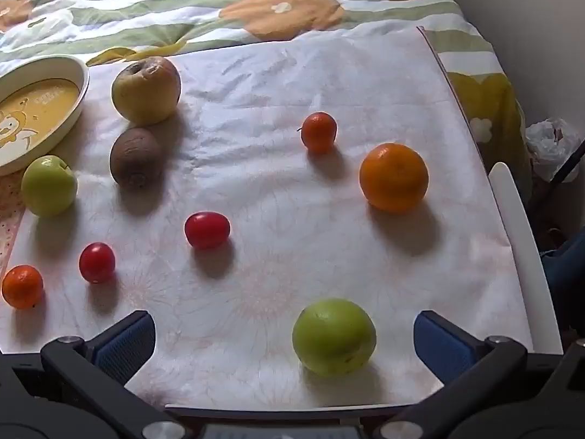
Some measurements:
Query: Suppose the bigger orange seen at (x=394, y=176) and a cup placed at the exact middle of the image trade positions. Which way does the cup travel, left or right?
a) left
b) right
Result: b
Query: Which side of the bigger orange seen at (x=394, y=176) do I nudge, left or right, so it ends up farther from the middle of the image?
a) right
b) left
Result: b
